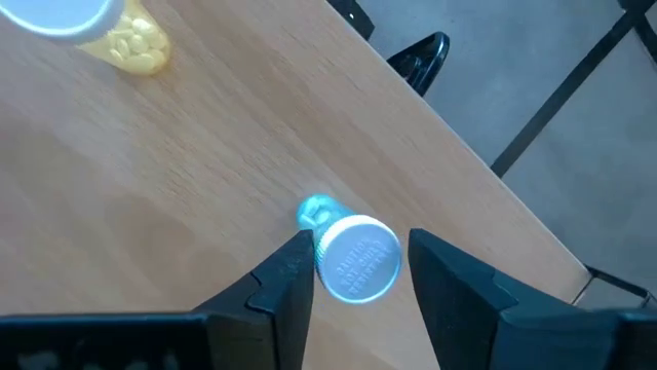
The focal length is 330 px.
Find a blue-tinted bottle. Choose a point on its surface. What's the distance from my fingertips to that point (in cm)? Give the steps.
Where the fingertips would meet: pixel (368, 242), depth ~ 10.9 cm
Blue-tinted bottle: pixel (357, 260), depth ~ 9.4 cm
Ahead = object depth - fingertip depth = 9.4 - 10.9 = -1.5 cm
Right of the fingertips ~ -0.4 cm
Down from the fingertips ~ 0.3 cm
Total distance = sqrt(ahead**2 + right**2 + down**2) = sqrt((-1.5)**2 + (-0.4)**2 + 0.3**2) = 1.6 cm
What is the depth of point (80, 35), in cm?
7.7
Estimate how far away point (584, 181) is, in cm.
141.1
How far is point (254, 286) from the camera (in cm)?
6.7
